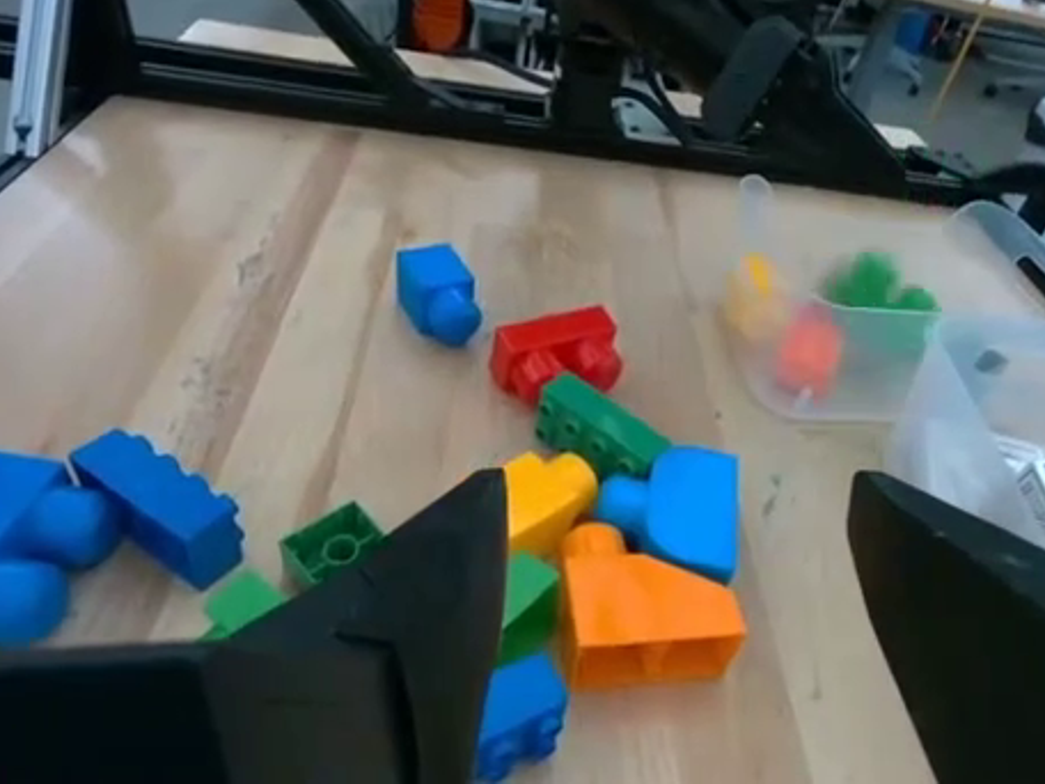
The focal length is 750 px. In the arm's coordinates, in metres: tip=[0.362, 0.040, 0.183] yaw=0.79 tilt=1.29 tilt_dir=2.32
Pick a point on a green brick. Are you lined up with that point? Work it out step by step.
Green brick: at (324, 544)
Going straight down, the gripper lands: below the image
Offset right in the image ≈ -0.101 m
Offset up in the image ≈ 0.111 m
Image right, in the arm's axes = (cos(yaw), sin(yaw)) = (cos(0.79), sin(0.79)) = (0.704, 0.710)
Image up, in the arm's axes = (-sin(yaw), cos(yaw)) = (-0.710, 0.704)
Move = offset right · image right + offset up · image up = -0.101 · (0.704, 0.710) + 0.111 · (-0.710, 0.704) = (-0.150, 0.006) m
Target = tip + move = (0.362, 0.040) + (-0.150, 0.006) = (0.212, 0.046) m
Distance to move = √((-0.150)² + 0.006²) = 0.150 m
Lined up (within 0.02 m)? 0.150 ≥ 0.02, so no
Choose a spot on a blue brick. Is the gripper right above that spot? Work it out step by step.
Blue brick: at (182, 528)
Going straight down, the gripper lands: below the image
Offset right in the image ≈ -0.145 m
Offset up in the image ≈ 0.098 m
Image right, in the arm's axes = (cos(yaw), sin(yaw)) = (cos(0.79), sin(0.79)) = (0.704, 0.710)
Image up, in the arm's axes = (-sin(yaw), cos(yaw)) = (-0.710, 0.704)
Move = offset right · image right + offset up · image up = -0.145 · (0.704, 0.710) + 0.098 · (-0.710, 0.704) = (-0.172, -0.034) m
Target = tip + move = (0.362, 0.040) + (-0.172, -0.034) = (0.190, 0.006) m
Distance to move = √((-0.172)² + (-0.034)²) = 0.175 m
Lined up (within 0.02 m)? 0.175 ≥ 0.02, so no
